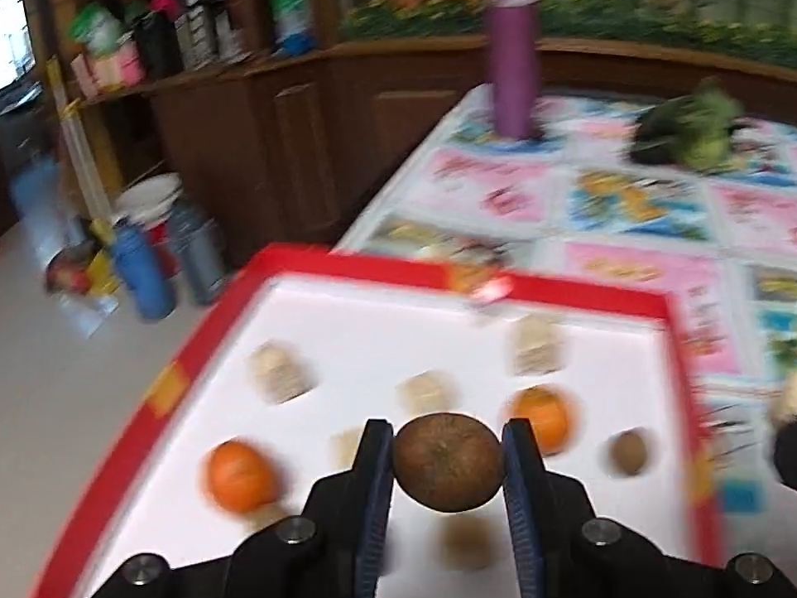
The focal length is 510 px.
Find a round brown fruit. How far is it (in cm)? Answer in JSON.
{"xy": [447, 455], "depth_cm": 10.3}
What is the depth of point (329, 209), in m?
1.592
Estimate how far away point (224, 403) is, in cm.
24.5
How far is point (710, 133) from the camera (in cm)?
43.5
